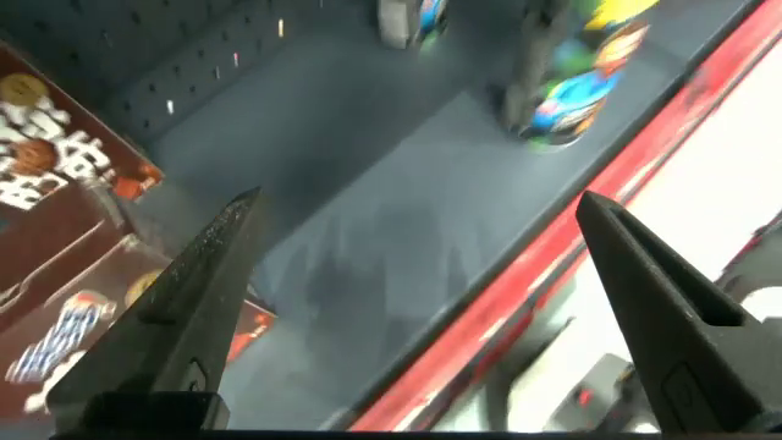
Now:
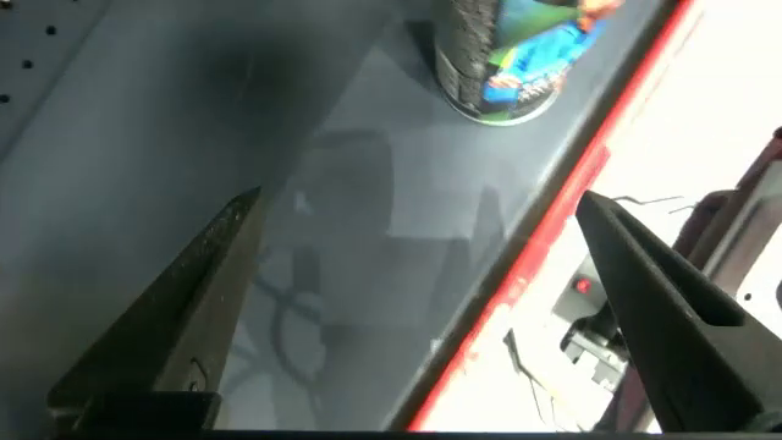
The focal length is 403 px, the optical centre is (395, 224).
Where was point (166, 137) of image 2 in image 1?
[312, 119]
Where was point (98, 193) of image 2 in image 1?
[253, 144]
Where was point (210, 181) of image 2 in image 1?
[335, 150]
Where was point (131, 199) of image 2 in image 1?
[276, 152]
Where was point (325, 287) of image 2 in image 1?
[402, 229]
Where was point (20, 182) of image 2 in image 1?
[200, 129]
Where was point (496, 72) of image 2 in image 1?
[548, 100]
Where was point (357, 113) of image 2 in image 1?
[446, 127]
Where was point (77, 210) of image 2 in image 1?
[235, 152]
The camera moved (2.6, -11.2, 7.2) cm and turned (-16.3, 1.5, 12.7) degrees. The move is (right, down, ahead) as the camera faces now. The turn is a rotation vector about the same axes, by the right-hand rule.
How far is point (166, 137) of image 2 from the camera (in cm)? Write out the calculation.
Match in image 1: (312, 119)
Lens distortion: small
With the camera's turn undone = (312, 119) rotated by (16.3, -1.5, -12.7) degrees = (253, 9)
Disparity in y = 9 - 137 = -128 px
Pixels from centre = 9 - 224 = -215 px
Depth = (focal length × move down - pixels from centre × move ahead) / disparity = (403 × (-11.2) - (-215) × 7.2) / (-128) = (-4513.6 - (-1548)) / (-128) = -2965.6 / (-128) = 23.2 cm
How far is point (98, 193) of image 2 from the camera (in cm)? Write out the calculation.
Match in image 1: (253, 144)
Lens distortion: small
With the camera's turn undone = (253, 144) rotated by (16.3, -1.5, -12.7) degrees = (198, 53)
Disparity in y = 53 - 193 = -140 px
Pixels from centre = 53 - 224 = -171 px
Depth = (focal length × move down - pixels from centre × move ahead) / disparity = (403 × (-11.2) - (-171) × 7.2) / (-140) = (-4513.6 - (-1231.2)) / (-140) = -3282.4 / (-140) = 23.4 cm
